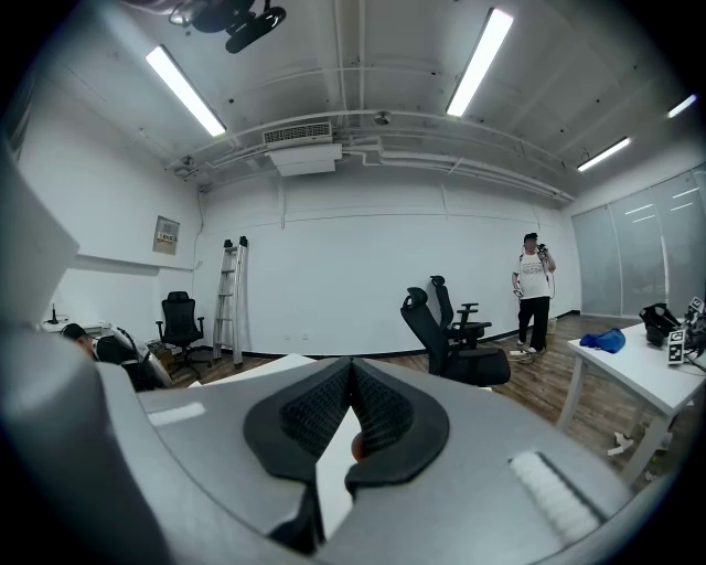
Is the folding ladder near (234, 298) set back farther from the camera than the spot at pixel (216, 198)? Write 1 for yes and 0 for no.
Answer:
0
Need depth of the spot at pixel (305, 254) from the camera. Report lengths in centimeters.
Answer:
approximately 646.7 centimeters
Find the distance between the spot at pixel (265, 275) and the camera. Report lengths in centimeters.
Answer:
approximately 669.8 centimeters
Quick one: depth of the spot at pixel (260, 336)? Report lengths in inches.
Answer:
approximately 265.9 inches
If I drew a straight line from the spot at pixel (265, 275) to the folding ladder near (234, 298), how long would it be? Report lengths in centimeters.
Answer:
approximately 157.7 centimeters
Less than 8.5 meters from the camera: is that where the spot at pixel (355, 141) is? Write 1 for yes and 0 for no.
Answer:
1
